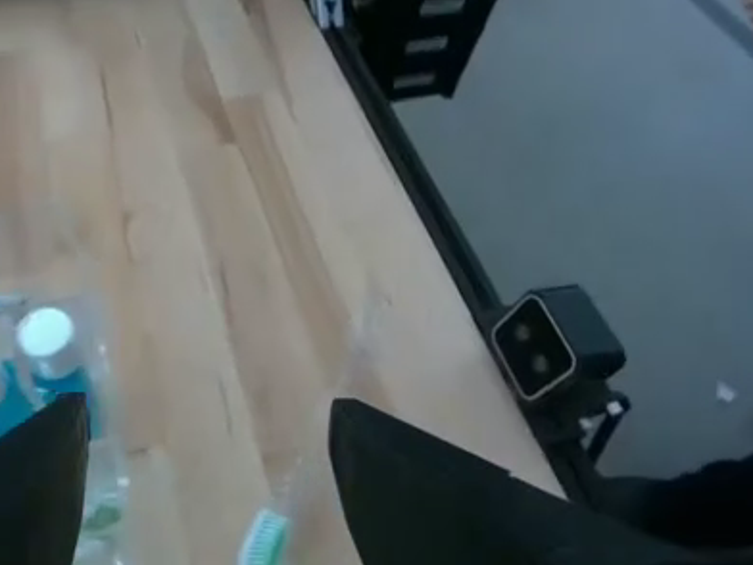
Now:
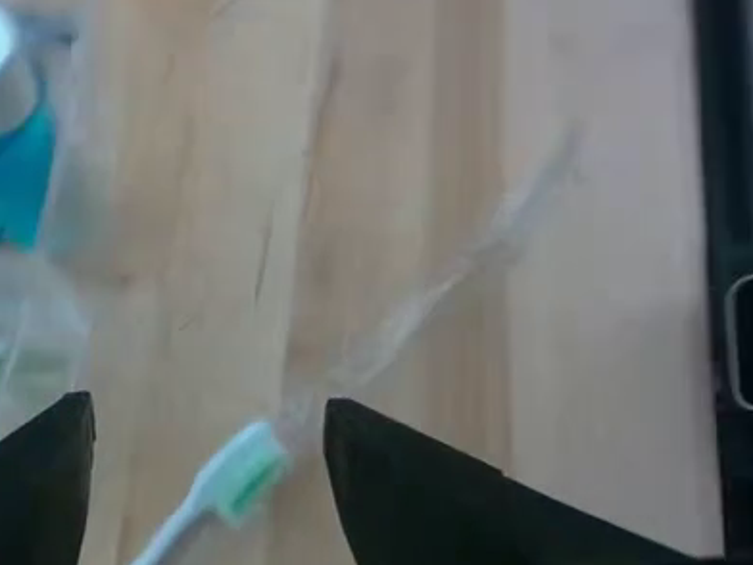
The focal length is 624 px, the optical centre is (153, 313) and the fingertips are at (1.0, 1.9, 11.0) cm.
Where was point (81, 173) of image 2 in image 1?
[100, 386]
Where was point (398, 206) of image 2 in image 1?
[293, 343]
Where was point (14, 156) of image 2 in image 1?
[73, 385]
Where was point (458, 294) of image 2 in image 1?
[349, 386]
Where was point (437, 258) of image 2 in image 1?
[328, 368]
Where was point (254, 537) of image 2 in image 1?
out of view
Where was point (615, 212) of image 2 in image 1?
[416, 312]
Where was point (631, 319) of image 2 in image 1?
[450, 373]
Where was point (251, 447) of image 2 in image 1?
[267, 522]
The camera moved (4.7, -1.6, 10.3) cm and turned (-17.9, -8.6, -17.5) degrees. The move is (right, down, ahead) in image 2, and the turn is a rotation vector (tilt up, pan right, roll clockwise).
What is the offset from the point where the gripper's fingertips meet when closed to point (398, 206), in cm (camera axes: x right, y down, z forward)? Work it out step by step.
Same point in image 1: (293, 343)
Lens distortion: small, but the parallax is too slight for a reliable depth
Depth: about 22.5 cm
Right of the camera = (x - centre x) * depth / focal length = (398 - 153) * 22.5 / 624 = 8.8 cm
Down from the camera = (y - centre y) * depth / focal length = (206 - 313) * 22.5 / 624 = -3.9 cm
Offset = (right, down, depth) - fingertips = (8.8, -3.9, 22.5) - (1.0, 1.9, 11.0) = (7.8, -5.8, 11.5) cm
If I closed now, would that point be between the fingertips? no
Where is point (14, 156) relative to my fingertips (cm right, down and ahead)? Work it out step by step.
Same point in image 1: (73, 385)
Lens distortion: small
With the camera's turn undone = (73, 385) rotated by (17.9, 8.6, 17.5) degrees = (178, 178)
Shift in x = 178 - 14 = 164 px
Pixels from centre = 178 - 153 = 25 px
Depth = (focal length * move right - pixels from centre * move ahead) / shift = (624 * 4.7 - 25 * 10.3) / 164 = (2932.8 - 257.5) / 164 = 2675.3 / 164 = 16.3 cm
Right of the camera = (x - centre x) * depth / focal length = (14 - 153) * 16.3 / 624 = -3.6 cm
Down from the camera = (y - centre y) * depth / focal length = (156 - 313) * 16.3 / 624 = -4.1 cm
Offset = (right, down, depth) - fingertips = (-3.6, -4.1, 16.3) - (1.0, 1.9, 11.0) = (-4.6, -6.0, 5.3) cm
If I closed now, would that point be between the fingertips? no
